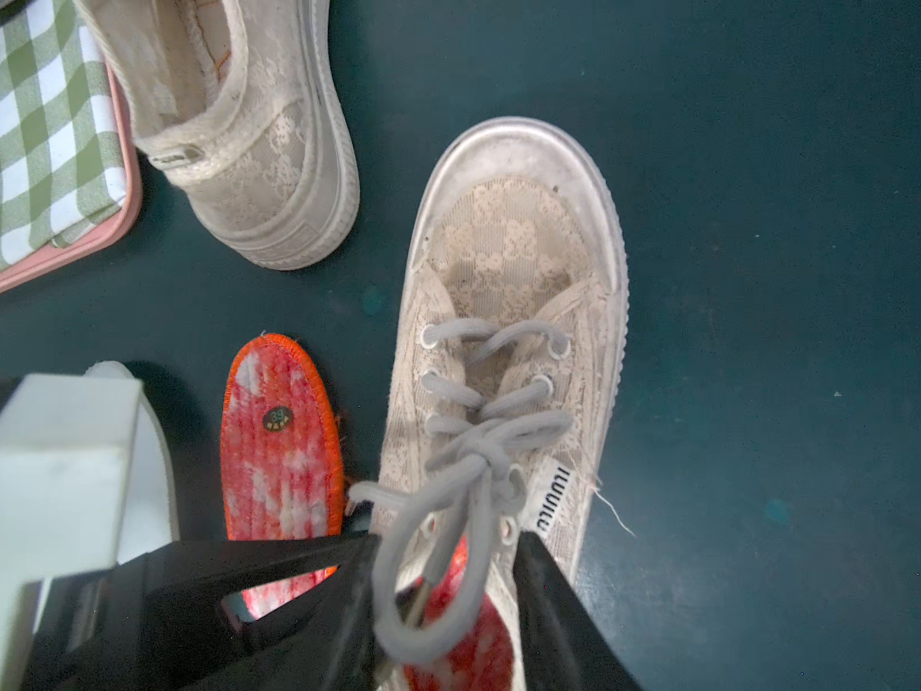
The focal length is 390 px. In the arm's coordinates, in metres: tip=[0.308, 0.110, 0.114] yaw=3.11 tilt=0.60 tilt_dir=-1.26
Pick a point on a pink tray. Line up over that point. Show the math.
Pink tray: pixel (49, 257)
Where the gripper would land: (448, 541)
Gap right in the picture: about -0.280 m
Gap up in the picture: about 0.113 m
Picture right, in the arm's axes = (cos(yaw), sin(yaw)) = (cos(3.11), sin(3.11)) = (-1.000, 0.032)
Picture up, in the arm's axes = (-sin(yaw), cos(yaw)) = (-0.032, -1.000)
Move = gap right * picture right + gap up * picture up = -0.280 * (-1.000, 0.032) + 0.113 * (-0.032, -1.000) = (0.276, -0.122) m
Goal = tip + move = (0.308, 0.110) + (0.276, -0.122) = (0.584, -0.012) m
Distance to move = sqrt(0.276^2 + (-0.122)^2) = 0.302 m
Lined up to begin with (within 0.02 m)? 0.302 >= 0.02, so no
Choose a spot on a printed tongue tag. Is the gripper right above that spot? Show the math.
Printed tongue tag: pixel (552, 481)
Where the gripper would land: (448, 541)
Gap right in the picture: about 0.030 m
Gap up in the picture: about 0.007 m
Picture right, in the arm's axes = (cos(yaw), sin(yaw)) = (cos(3.11), sin(3.11)) = (-1.000, 0.032)
Picture up, in the arm's axes = (-sin(yaw), cos(yaw)) = (-0.032, -1.000)
Move = gap right * picture right + gap up * picture up = 0.030 * (-1.000, 0.032) + 0.007 * (-0.032, -1.000) = (-0.030, -0.006) m
Goal = tip + move = (0.308, 0.110) + (-0.030, -0.006) = (0.278, 0.104) m
Distance to move = sqrt((-0.030)^2 + (-0.006)^2) = 0.031 m
Lined up (within 0.02 m)? 0.031 >= 0.02, so no
